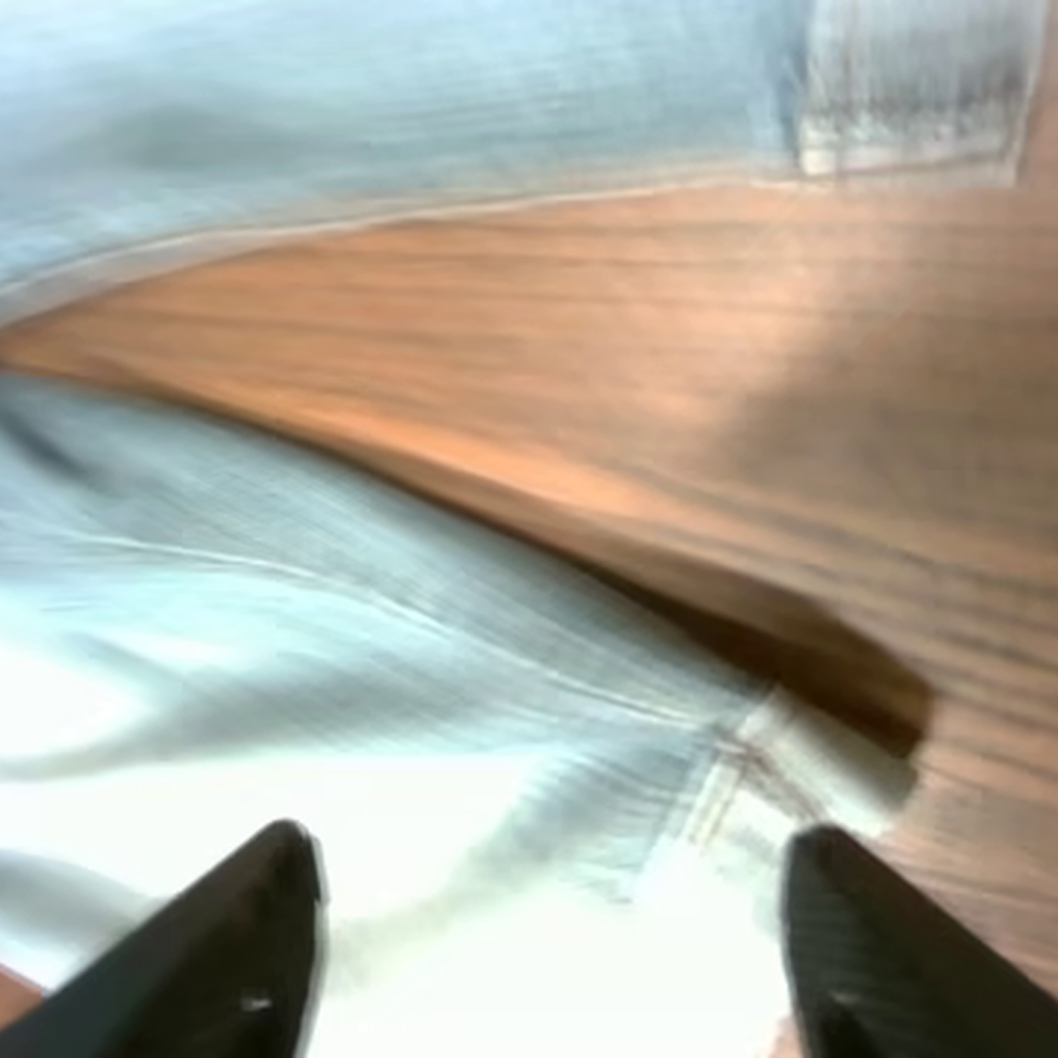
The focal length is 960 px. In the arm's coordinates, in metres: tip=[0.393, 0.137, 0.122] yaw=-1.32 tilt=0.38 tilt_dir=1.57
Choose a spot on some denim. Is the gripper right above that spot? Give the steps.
Denim: pixel (45, 633)
Spot straight below the gripper: (762, 514)
Gap right in the picture ~ -0.224 m
Gap up in the picture ~ -0.071 m
Picture right, in the arm's axes = (cos(yaw), sin(yaw)) = (cos(-1.32), sin(-1.32)) = (0.248, -0.969)
Picture up, in the arm's axes = (-sin(yaw), cos(yaw)) = (0.969, 0.248)
Move = gap right * picture right + gap up * picture up = -0.224 * (0.248, -0.969) + (-0.071) * (0.969, 0.248) = (-0.124, 0.199) m
New position = tip + move = (0.393, 0.137) + (-0.124, 0.199) = (0.269, 0.336) m
Length of the move = sqrt((-0.124)**2 + 0.199**2) = 0.234 m
Lined up (within 0.02 m)? 0.234 >= 0.02, so no
